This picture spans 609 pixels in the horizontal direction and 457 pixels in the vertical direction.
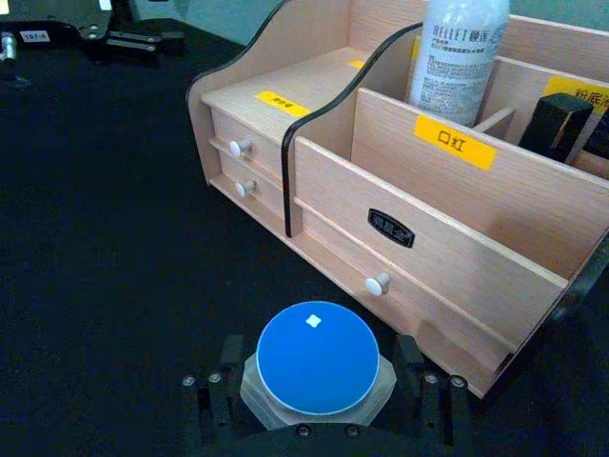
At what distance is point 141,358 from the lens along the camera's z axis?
22.3 centimetres

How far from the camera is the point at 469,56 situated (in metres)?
0.204

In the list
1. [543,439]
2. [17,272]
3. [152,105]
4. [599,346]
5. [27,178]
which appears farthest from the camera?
[152,105]

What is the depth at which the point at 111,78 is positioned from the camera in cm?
53.2

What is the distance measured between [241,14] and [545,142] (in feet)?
1.852

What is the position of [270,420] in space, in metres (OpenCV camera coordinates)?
(-0.014, 0.087, 0.168)

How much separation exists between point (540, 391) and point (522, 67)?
187mm

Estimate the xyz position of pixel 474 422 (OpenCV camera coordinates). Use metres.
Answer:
(0.090, 0.101, 0.193)

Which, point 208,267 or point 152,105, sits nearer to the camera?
point 208,267

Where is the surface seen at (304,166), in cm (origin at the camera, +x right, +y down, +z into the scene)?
(0.1, -3.9, 23.6)

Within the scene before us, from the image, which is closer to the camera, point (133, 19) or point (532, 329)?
point (532, 329)

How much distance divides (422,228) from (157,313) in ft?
0.576

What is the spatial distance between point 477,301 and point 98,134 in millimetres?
417

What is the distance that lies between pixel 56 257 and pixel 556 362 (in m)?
0.346

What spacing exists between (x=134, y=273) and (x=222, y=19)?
0.554 m

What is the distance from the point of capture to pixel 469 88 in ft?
0.712

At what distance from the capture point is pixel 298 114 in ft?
0.878

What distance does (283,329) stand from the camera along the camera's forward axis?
171 mm

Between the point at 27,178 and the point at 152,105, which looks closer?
the point at 27,178

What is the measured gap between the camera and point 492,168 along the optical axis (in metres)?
0.202

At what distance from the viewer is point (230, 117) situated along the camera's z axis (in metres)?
0.279

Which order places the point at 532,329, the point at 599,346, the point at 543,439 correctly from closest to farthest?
the point at 532,329, the point at 543,439, the point at 599,346

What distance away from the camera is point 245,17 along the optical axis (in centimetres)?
60.9
